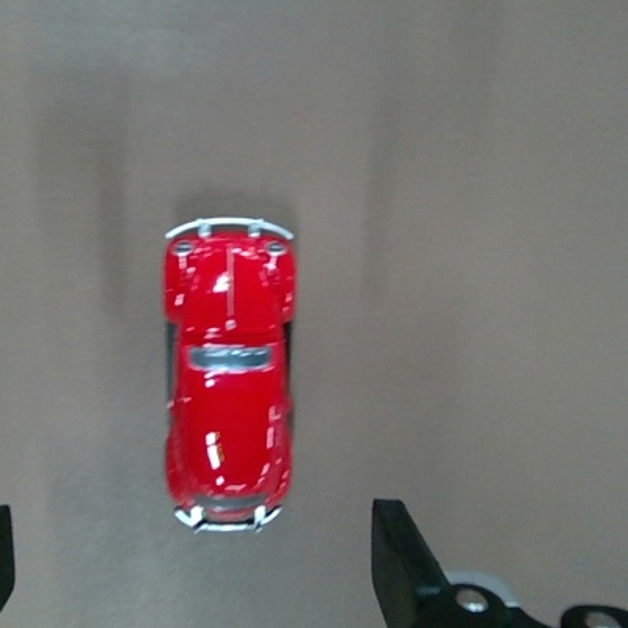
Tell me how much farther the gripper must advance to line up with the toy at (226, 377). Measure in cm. 3.3
